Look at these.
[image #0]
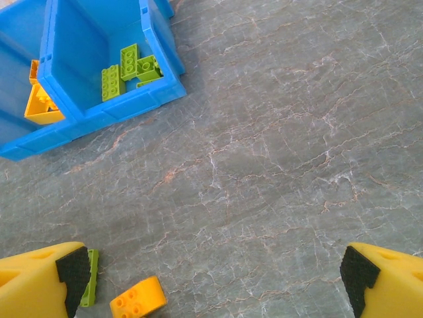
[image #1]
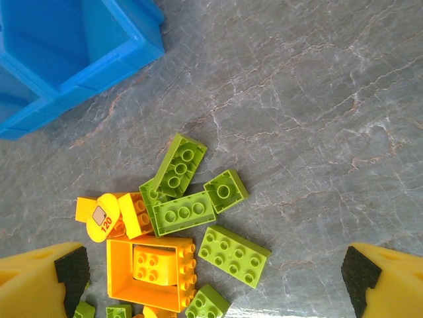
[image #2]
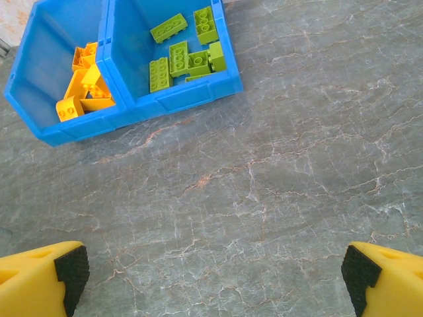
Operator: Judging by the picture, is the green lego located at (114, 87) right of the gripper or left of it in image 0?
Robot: left
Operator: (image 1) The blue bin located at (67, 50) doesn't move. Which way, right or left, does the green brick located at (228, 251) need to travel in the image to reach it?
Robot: left
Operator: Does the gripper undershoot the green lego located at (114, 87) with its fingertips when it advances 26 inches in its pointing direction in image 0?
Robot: no
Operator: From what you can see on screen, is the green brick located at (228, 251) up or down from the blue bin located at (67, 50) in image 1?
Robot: down
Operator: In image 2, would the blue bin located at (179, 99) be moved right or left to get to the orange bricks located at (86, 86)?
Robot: left
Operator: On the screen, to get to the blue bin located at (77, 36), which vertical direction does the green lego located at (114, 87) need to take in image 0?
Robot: up
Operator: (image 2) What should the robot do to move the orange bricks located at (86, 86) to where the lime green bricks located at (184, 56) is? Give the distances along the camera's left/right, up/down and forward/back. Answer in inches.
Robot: 6.1 inches to the right; 2.0 inches up; 0.4 inches forward
